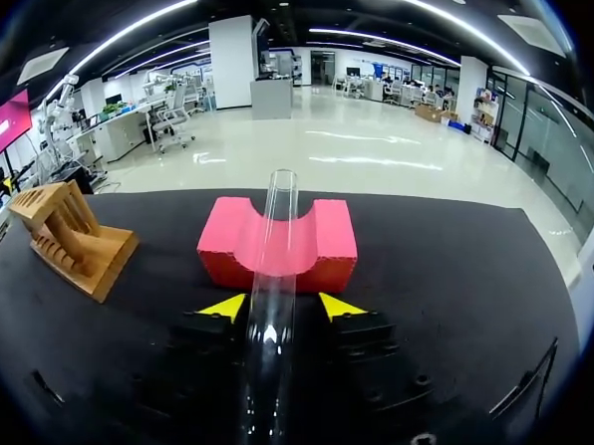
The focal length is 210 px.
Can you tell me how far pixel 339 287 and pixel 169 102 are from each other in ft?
12.17

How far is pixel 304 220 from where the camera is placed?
0.13 m

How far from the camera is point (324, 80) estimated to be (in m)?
5.21

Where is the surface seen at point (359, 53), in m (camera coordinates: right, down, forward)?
(1.933, -5.049, 4.579)

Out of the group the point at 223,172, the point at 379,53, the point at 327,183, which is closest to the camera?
the point at 327,183

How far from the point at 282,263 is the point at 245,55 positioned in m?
5.04

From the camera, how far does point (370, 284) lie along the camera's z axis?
12.5cm

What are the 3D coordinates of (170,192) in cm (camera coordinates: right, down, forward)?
(-13.9, -3.3, 20.2)

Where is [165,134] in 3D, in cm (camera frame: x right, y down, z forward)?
(-205.0, -138.5, 264.2)

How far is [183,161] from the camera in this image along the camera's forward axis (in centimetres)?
213.9

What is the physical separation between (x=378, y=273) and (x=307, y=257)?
0.06 metres

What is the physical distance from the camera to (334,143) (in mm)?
2526

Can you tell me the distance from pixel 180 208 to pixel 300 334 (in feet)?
0.52

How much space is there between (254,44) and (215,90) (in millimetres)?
1415

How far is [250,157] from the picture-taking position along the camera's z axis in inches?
84.93

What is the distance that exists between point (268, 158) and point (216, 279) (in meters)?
2.15

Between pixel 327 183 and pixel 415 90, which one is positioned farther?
pixel 415 90

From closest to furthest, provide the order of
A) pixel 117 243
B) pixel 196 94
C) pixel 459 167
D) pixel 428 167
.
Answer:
pixel 117 243 < pixel 428 167 < pixel 459 167 < pixel 196 94

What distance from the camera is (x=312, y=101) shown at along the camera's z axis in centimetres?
434.0

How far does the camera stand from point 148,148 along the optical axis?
2.64 m

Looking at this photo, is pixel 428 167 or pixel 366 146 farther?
pixel 366 146

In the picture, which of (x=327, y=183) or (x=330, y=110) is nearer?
(x=327, y=183)

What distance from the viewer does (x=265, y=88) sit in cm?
297.2
